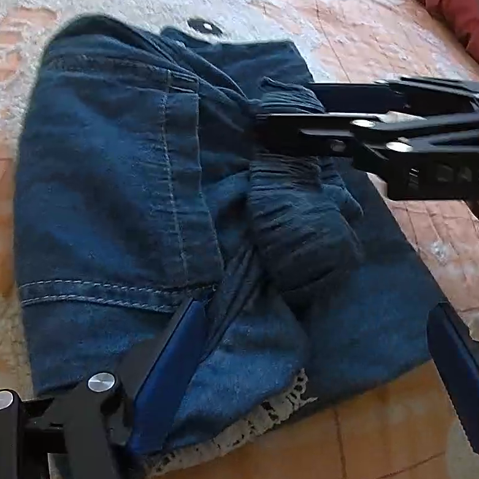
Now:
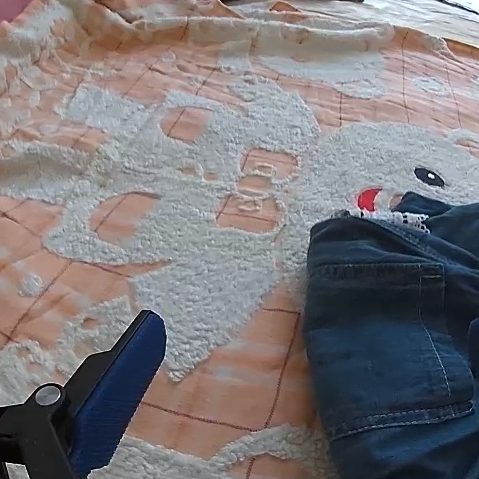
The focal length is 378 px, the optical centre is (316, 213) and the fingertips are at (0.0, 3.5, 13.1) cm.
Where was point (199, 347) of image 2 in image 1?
out of view
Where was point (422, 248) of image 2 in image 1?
[175, 61]
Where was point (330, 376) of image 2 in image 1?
[27, 211]
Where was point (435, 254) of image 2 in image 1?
[189, 70]
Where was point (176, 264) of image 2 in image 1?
out of view
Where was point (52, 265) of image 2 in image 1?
out of view
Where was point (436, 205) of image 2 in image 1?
[200, 42]
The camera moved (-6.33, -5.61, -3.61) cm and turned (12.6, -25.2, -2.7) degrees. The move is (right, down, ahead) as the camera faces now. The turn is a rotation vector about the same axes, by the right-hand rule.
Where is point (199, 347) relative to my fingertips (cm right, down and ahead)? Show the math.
Match in image 1: out of view, so can't triangulate
Depth ≈ 19.4 cm
Right of the camera ≈ -6.5 cm
Down from the camera ≈ 7.5 cm
Offset = (right, down, depth) - fingertips = (-6.5, 7.5, 19.4) - (0.0, 3.5, 13.1) = (-6.5, 4.0, 6.3) cm
Between the fingers? no
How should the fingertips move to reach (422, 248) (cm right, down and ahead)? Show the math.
Match in image 1: (175, 61)
Lens distortion: too large to triangulate
Depth ≈ 22.2 cm
Right of the camera ≈ 6.5 cm
Down from the camera ≈ 2.2 cm
Offset = (right, down, depth) - fingertips = (6.5, 2.2, 22.2) - (0.0, 3.5, 13.1) = (6.5, -1.3, 9.1) cm
Between the fingers? no
